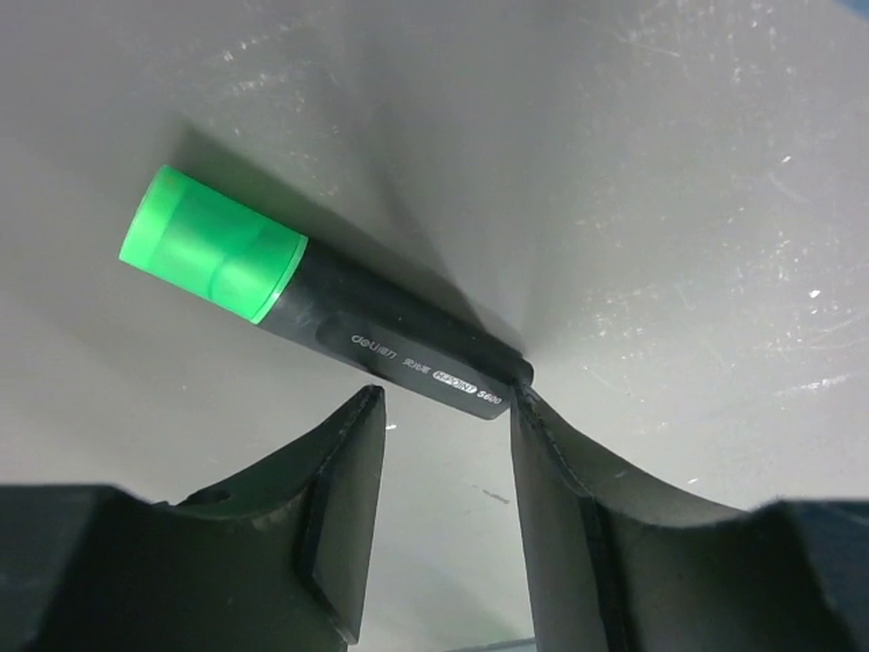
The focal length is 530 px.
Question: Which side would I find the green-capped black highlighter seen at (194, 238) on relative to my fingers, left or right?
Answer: Left

